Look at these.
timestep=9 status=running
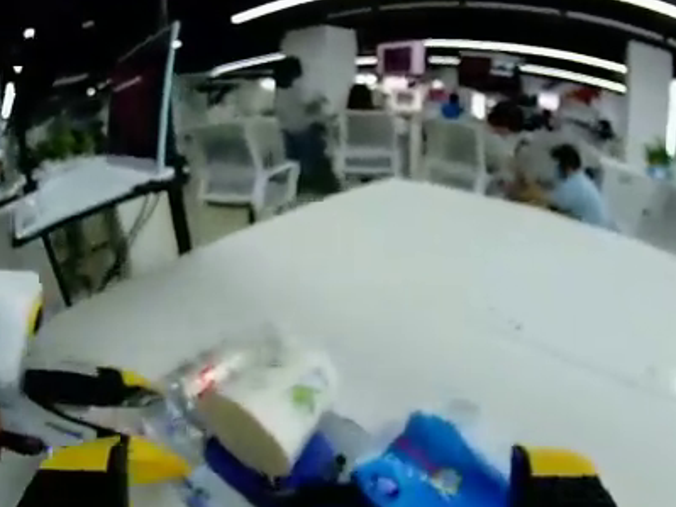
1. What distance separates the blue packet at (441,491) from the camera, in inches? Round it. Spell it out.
Seven inches
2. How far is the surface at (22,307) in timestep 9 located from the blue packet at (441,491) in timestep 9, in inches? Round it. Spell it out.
Ten inches
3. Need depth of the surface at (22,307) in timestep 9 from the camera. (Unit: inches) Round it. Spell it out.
Five inches
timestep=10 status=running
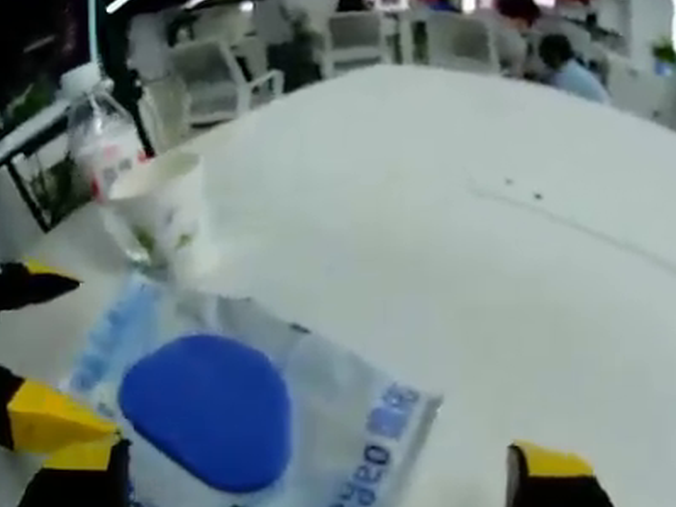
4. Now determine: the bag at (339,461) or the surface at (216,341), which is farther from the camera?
The surface at (216,341)
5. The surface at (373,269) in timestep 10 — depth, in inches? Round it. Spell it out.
Ten inches
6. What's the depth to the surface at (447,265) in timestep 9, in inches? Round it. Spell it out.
Twenty-one inches
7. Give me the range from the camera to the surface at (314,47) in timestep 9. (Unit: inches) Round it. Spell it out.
One hundred ninety inches
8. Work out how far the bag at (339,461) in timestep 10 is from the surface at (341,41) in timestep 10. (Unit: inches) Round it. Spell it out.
One hundred eleven inches
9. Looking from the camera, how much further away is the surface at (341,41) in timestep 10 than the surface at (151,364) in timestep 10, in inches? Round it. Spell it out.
Eighty-seven inches
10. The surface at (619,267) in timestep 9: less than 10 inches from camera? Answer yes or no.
No
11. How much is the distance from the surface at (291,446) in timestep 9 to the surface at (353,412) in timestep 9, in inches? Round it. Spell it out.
Four inches
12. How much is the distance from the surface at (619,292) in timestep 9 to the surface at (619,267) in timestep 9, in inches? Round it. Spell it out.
Five inches
